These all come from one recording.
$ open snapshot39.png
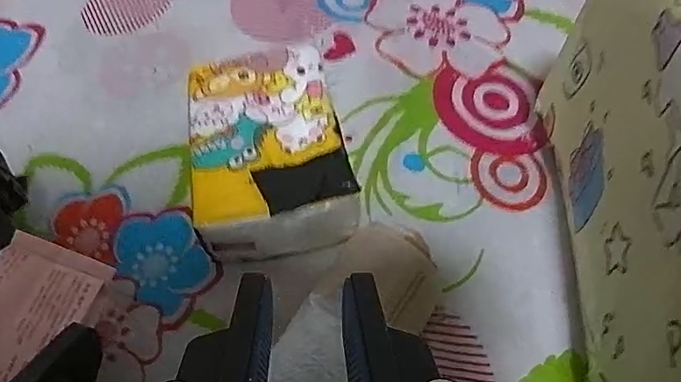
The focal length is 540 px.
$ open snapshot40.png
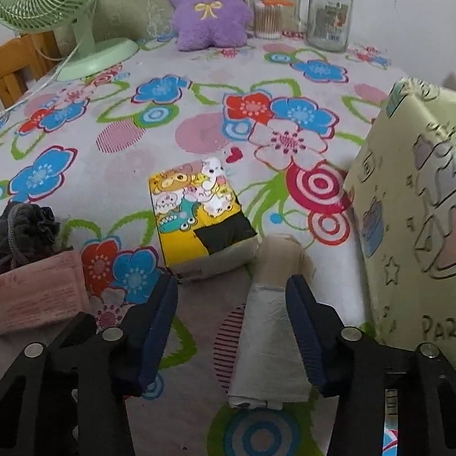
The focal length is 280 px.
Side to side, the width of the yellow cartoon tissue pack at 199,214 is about 0.05 meters.
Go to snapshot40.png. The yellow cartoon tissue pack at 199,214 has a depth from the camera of 0.15 meters.
